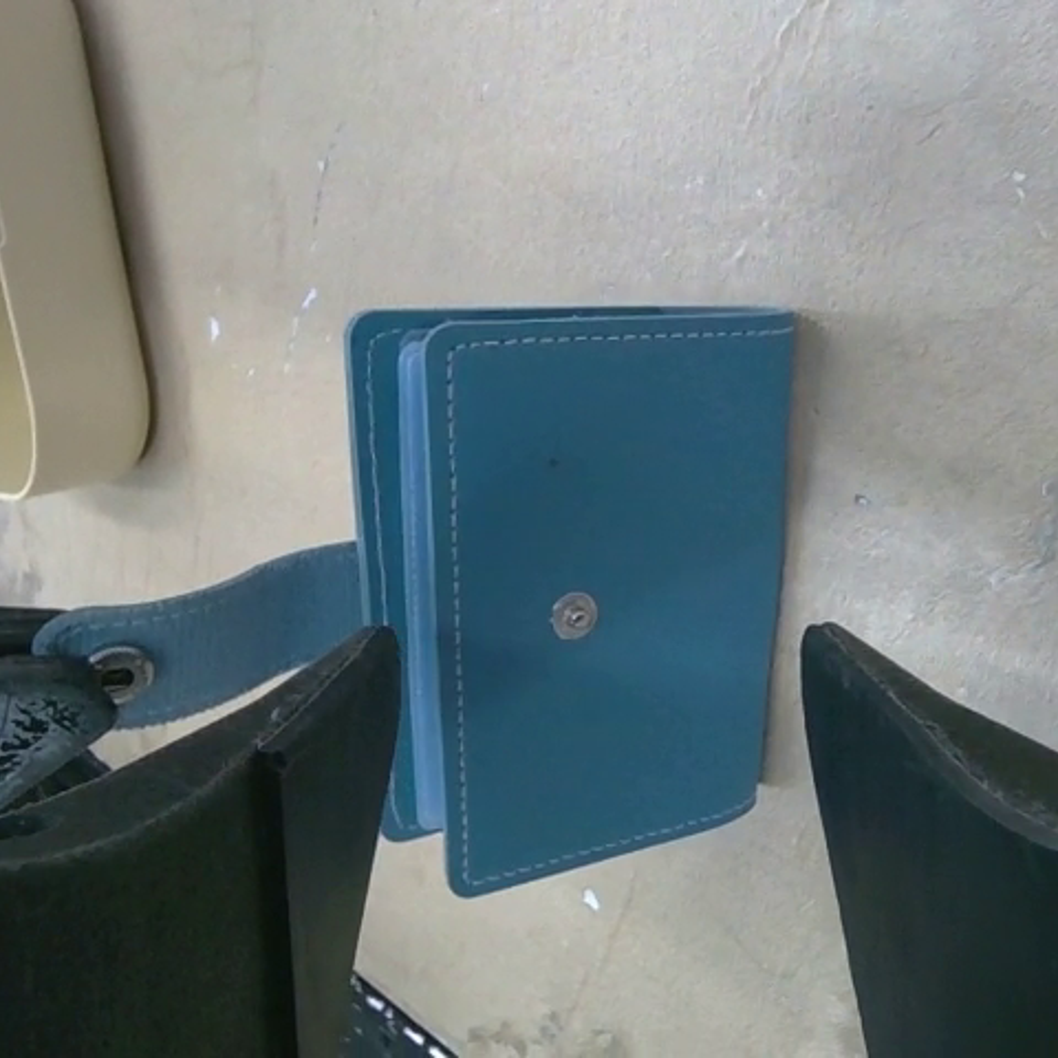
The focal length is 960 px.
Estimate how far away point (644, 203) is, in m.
0.195
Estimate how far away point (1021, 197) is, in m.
0.151
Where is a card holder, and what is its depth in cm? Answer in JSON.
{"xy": [567, 430], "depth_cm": 16.0}
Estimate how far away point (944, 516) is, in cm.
17.1
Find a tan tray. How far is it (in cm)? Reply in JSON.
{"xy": [16, 285], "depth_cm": 29.5}
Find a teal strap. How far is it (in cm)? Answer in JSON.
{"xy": [217, 638], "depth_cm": 14.7}
